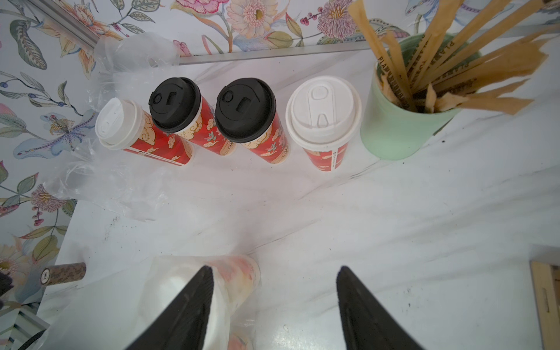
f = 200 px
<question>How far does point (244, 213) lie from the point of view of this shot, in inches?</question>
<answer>16.2in</answer>
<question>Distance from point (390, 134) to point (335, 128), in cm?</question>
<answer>12.2cm</answer>
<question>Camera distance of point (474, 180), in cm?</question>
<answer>31.0cm</answer>
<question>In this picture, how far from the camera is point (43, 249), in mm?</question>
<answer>569mm</answer>
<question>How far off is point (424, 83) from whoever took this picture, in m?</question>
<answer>0.255m</answer>
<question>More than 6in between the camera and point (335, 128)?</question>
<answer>yep</answer>
